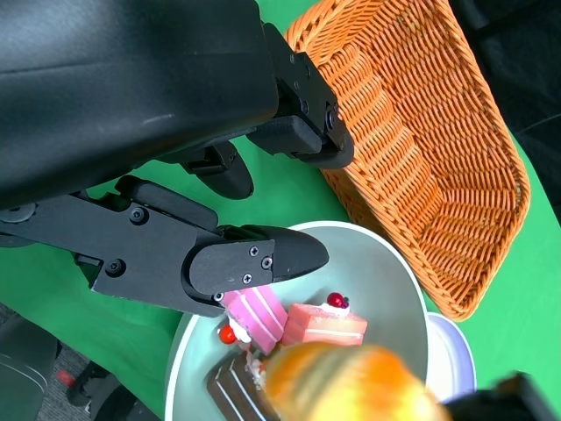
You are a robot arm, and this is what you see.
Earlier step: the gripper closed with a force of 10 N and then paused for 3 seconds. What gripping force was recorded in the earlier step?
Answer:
The recorded gripping force was 10 N.
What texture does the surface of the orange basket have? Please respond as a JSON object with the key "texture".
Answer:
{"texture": "woven"}
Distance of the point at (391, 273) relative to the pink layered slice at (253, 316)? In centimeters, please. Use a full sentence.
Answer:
Going straight from the pink layered slice at (253, 316) to the point at (391, 273) covers 11.0 centimeters.
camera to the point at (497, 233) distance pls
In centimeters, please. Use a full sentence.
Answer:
The depth at the point at (497, 233) is 34.6 centimeters.
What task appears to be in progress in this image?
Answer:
A robotic hand appears to be handling imitation food items at a bowl beside a basket.
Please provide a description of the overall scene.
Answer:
A black robotic hand extends over a pale bowl containing pieces that resemble layered cake, while a blurred orange and yellow item appears in the foreground. An empty orange wicker basket rests nearby on a green surface. Part of a smaller pale dish is visible beside the bowl.
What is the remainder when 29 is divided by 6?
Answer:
The remainder is 5.
